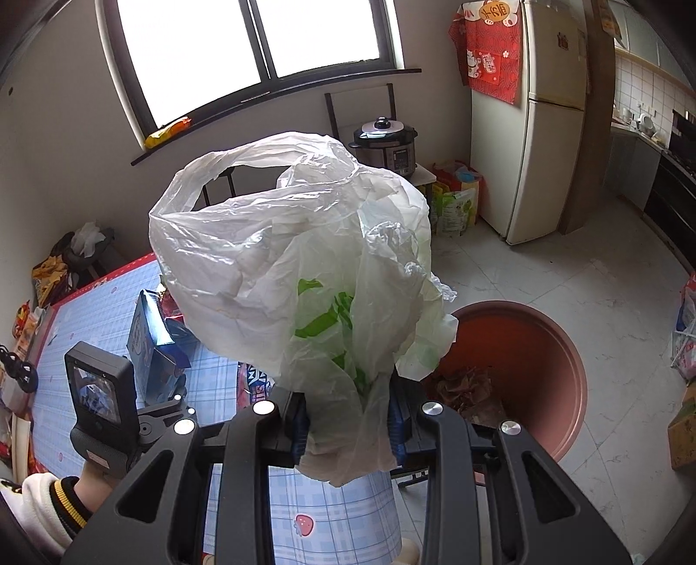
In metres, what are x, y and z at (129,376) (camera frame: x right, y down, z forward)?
(-0.195, 0.078, 0.173)

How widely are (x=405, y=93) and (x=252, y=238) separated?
1525 mm

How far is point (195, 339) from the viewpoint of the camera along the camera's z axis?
37.3 cm

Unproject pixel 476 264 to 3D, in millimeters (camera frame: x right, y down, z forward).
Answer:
(697, -131, 1309)

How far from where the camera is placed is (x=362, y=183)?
0.095 meters

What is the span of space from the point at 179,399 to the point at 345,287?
29.1 centimetres

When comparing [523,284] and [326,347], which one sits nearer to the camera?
[326,347]

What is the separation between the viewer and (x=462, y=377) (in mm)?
389

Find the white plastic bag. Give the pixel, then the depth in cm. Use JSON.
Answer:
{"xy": [296, 261], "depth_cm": 8.0}

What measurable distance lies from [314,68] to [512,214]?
1315 mm

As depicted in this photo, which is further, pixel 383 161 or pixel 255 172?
pixel 255 172

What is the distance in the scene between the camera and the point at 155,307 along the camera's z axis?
1.020ft

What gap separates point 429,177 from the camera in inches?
45.02

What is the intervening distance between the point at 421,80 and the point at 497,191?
756 millimetres

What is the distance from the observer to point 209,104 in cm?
99.4

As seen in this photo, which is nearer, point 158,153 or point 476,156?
point 158,153

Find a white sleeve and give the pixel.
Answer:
(35,509)

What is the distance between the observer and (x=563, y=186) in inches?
42.12

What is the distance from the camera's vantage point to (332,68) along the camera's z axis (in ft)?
3.497
